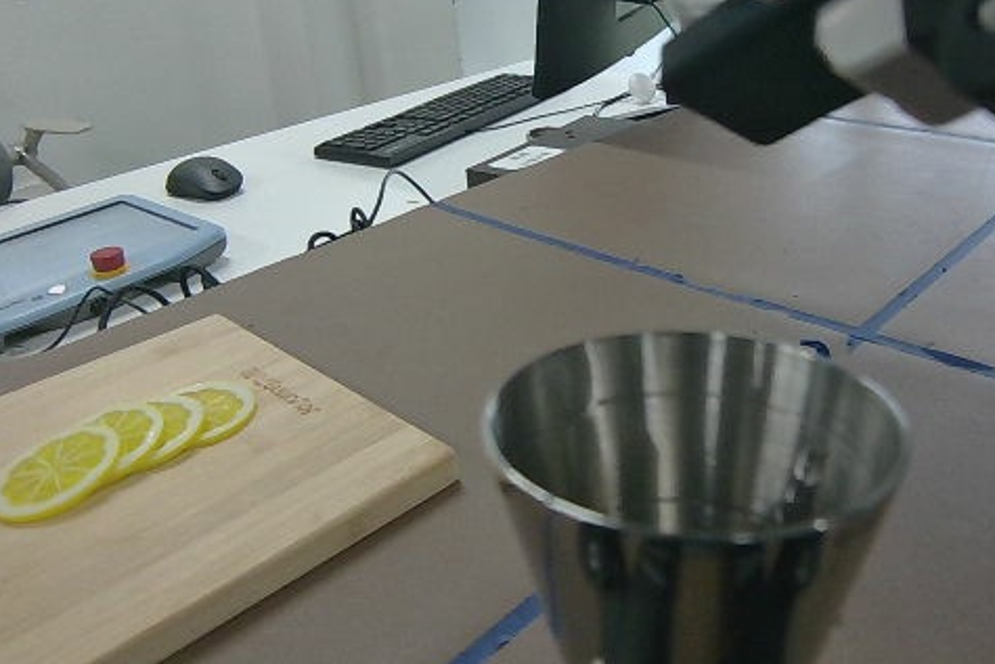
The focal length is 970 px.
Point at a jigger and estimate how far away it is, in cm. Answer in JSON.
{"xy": [692, 516], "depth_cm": 23.6}
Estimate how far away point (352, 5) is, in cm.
261.4
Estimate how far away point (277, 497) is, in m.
0.432
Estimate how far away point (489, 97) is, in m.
1.516
